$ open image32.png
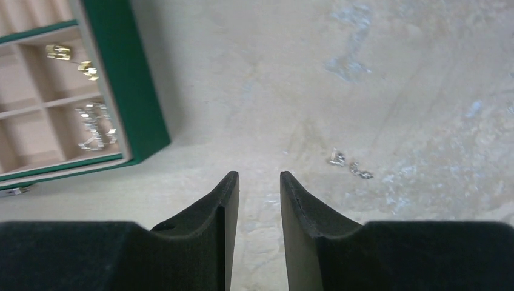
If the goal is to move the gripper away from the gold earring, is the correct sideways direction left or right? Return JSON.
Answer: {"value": "right"}
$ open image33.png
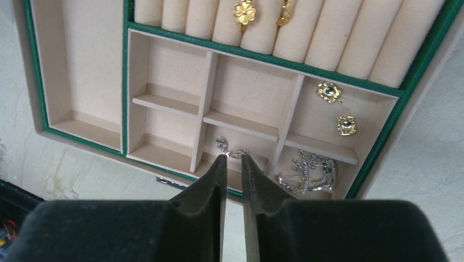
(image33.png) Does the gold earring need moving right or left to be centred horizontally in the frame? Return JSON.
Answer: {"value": "left"}
